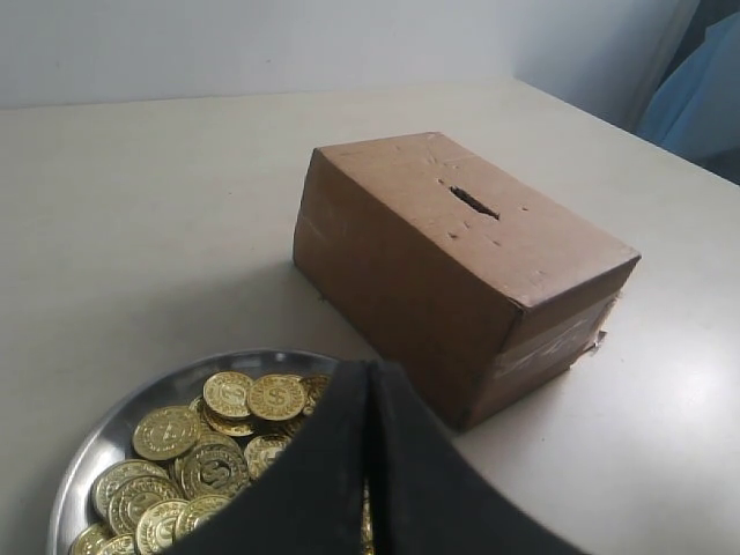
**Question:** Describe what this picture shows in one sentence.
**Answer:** A round metal dish of gold-coloured coins sits on a pale surface beside a brown cardboard box with a slot in its top, with a dark gripper in the foreground.

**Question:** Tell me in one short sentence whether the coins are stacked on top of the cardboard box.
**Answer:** No, the coins are not on top of the box.

**Question:** between the spot at pixel 214,369 and the spot at pixel 732,249 which is further from camera
**Answer:** spot at pixel 732,249

**Question:** Quick one: the spot at pixel 58,81 nearer the lens than the box at 451,265?
**Answer:** no

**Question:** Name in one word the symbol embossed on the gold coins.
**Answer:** Dollar

